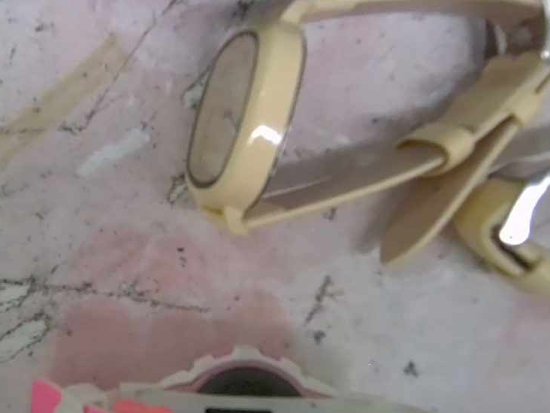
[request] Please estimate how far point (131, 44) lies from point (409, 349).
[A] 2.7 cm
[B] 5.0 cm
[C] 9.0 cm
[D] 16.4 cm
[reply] C
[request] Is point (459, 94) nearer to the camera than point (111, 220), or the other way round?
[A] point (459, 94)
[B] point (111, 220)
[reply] B
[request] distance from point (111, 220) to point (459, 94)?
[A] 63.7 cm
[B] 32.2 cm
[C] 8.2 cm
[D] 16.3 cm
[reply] C
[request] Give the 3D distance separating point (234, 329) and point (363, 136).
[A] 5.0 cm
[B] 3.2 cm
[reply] A
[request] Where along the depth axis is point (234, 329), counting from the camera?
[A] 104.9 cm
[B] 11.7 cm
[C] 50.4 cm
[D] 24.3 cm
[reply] B
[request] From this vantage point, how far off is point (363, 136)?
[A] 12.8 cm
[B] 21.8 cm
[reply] A
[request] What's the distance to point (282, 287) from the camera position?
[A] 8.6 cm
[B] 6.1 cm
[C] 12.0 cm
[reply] C
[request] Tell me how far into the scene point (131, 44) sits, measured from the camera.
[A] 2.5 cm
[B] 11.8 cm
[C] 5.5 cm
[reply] B
